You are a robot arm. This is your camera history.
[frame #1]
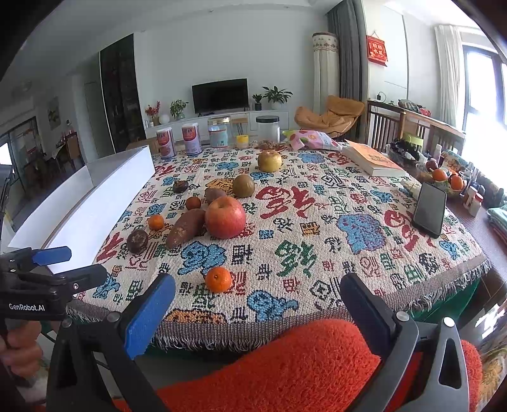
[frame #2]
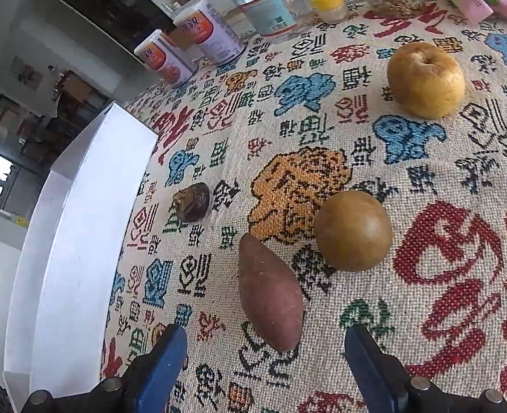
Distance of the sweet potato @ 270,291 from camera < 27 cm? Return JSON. {"answer": true}
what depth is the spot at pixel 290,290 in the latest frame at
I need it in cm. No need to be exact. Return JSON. {"answer_cm": 16}
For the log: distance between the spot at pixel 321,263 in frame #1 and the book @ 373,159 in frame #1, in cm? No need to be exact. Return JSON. {"answer_cm": 43}
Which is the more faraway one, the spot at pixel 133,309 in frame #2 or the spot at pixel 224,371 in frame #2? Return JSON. {"answer": "spot at pixel 133,309 in frame #2"}
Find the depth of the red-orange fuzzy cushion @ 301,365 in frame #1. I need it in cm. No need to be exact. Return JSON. {"answer_cm": 12}
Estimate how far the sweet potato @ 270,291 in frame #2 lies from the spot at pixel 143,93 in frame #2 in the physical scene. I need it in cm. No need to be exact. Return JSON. {"answer_cm": 67}
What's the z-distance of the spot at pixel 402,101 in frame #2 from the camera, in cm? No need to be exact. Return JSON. {"answer_cm": 18}
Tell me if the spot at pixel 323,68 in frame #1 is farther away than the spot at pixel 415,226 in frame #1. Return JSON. {"answer": true}
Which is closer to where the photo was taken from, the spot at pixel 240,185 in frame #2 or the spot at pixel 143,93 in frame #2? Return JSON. {"answer": "spot at pixel 240,185 in frame #2"}
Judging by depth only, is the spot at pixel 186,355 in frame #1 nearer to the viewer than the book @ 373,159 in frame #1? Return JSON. {"answer": true}
